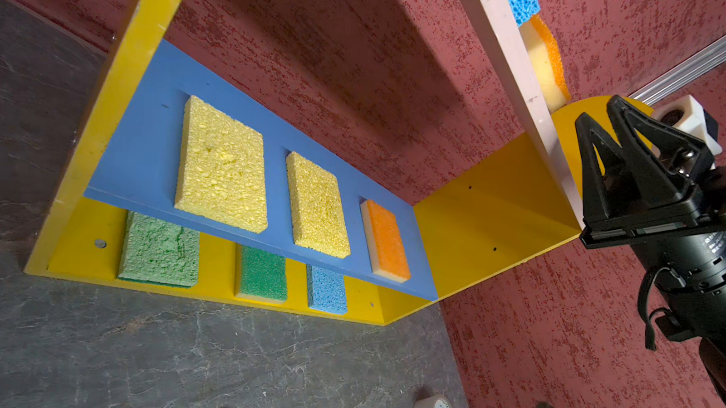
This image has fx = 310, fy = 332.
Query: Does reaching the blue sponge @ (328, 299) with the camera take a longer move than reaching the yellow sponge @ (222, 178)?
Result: yes
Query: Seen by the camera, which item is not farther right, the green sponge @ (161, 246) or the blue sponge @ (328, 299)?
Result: the green sponge
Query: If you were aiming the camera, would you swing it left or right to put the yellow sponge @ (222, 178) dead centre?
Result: left
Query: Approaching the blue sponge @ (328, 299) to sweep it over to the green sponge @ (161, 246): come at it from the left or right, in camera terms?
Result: right
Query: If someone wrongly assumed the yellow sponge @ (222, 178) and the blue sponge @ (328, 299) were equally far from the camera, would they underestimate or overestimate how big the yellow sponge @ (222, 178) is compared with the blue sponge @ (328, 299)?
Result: overestimate
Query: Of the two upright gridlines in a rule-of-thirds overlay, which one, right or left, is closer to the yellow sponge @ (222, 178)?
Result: left
